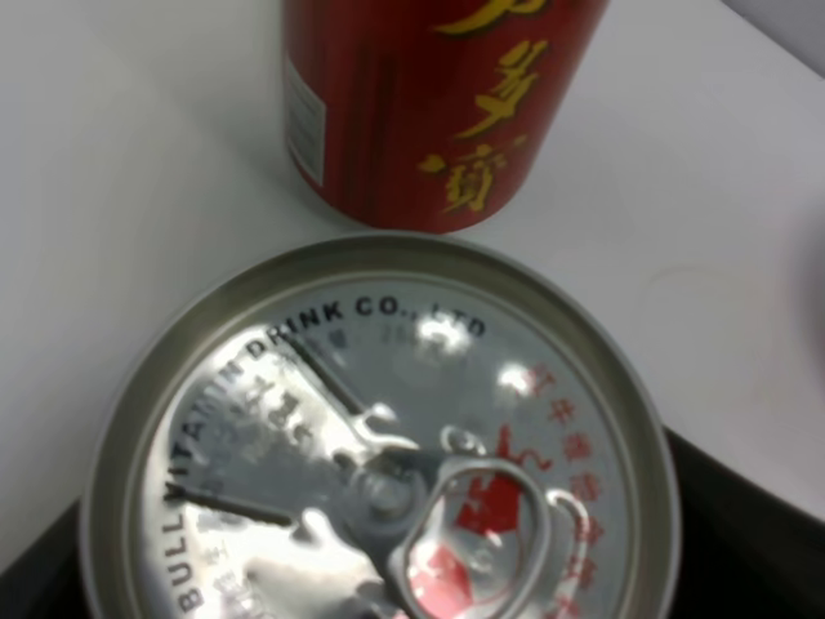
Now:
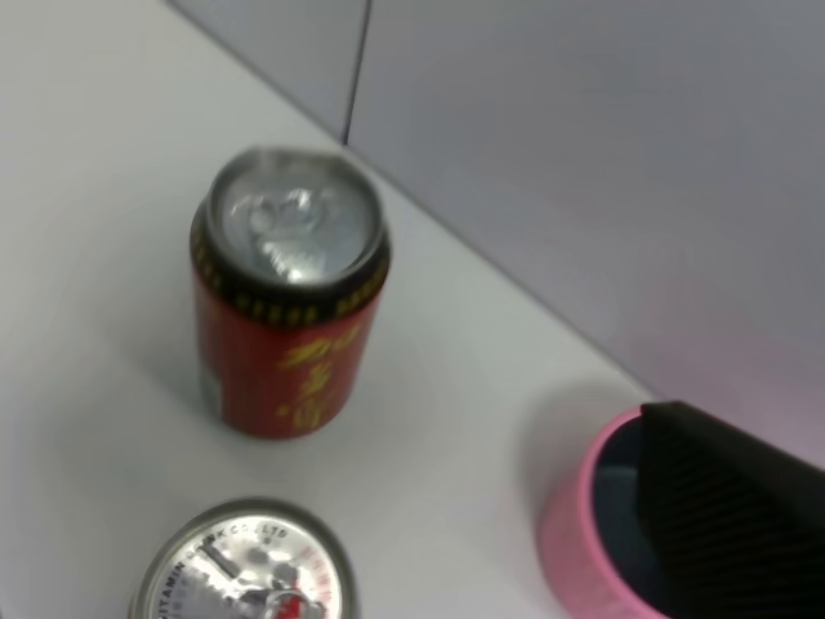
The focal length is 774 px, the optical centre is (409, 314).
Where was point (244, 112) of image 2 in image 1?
out of view
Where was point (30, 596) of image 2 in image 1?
out of view
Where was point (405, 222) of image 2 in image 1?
out of view
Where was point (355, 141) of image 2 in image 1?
out of view
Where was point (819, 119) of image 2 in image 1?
out of view
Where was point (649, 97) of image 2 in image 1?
out of view
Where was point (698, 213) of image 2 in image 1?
out of view
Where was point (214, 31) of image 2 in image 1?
out of view
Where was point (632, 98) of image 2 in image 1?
out of view
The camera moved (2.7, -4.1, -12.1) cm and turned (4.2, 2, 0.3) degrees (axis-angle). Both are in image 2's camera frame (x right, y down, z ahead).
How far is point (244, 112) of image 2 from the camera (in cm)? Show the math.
Same point in image 1: out of view, so can't triangulate
Estimated depth ~ 39.8 cm
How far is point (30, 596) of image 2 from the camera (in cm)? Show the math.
Same point in image 1: out of view, so can't triangulate
Estimated depth ~ 26.5 cm
